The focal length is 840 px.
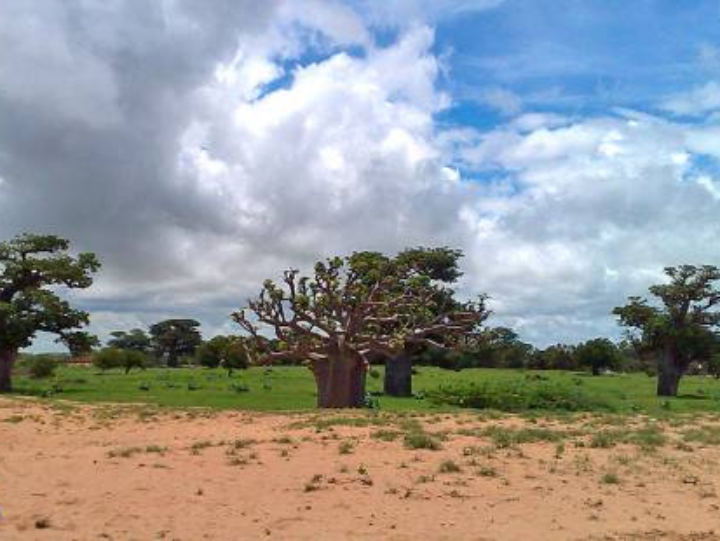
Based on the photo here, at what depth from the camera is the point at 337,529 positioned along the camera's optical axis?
11330 mm

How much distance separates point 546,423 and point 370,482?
12.6m

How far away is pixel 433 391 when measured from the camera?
1682 inches

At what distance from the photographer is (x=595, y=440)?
1978cm

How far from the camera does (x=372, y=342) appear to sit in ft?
109

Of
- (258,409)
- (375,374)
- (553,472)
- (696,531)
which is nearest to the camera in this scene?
(696,531)

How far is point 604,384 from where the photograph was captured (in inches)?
2242

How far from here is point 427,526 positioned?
38.2ft

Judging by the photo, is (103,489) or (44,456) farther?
(44,456)

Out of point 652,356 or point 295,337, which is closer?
point 295,337

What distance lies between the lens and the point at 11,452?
18.2 metres

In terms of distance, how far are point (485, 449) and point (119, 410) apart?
16.5m

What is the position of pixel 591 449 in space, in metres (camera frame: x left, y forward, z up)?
(-5.07, 18.88, -3.93)

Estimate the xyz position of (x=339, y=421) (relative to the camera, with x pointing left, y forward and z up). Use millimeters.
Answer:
(585, 23195, -4148)

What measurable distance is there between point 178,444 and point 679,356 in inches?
1463

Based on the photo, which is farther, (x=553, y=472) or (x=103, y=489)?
(x=553, y=472)

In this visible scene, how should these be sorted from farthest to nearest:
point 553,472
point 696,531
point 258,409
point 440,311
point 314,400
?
point 440,311
point 314,400
point 258,409
point 553,472
point 696,531

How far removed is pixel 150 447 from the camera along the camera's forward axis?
17.7 metres

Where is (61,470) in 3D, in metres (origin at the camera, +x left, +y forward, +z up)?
(5.33, 14.80, -3.58)

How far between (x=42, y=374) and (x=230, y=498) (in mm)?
53591

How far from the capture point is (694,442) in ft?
69.3

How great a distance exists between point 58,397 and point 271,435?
72.6 ft

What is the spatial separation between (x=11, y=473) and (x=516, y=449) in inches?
398
